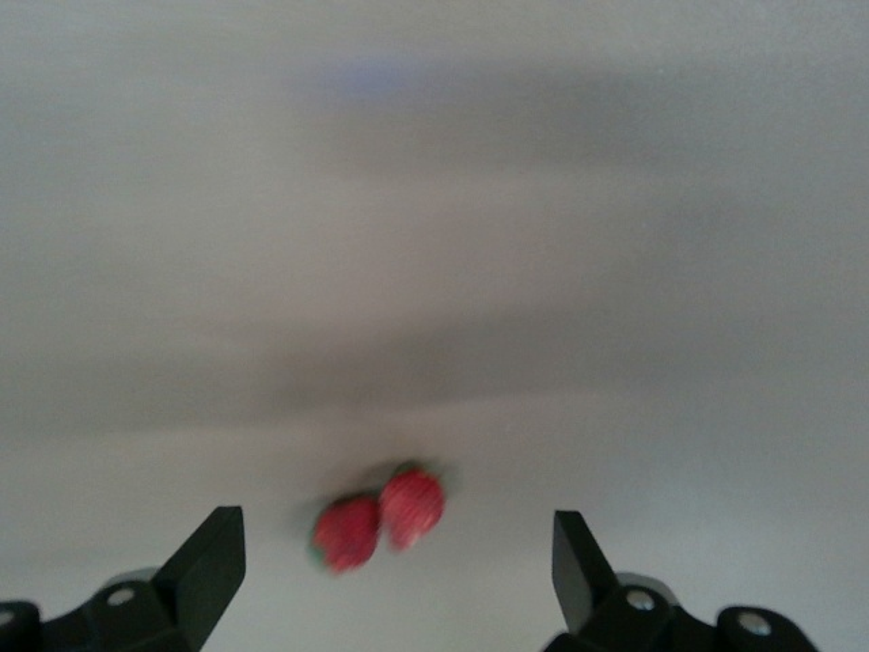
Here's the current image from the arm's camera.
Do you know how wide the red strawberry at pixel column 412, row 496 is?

31 mm

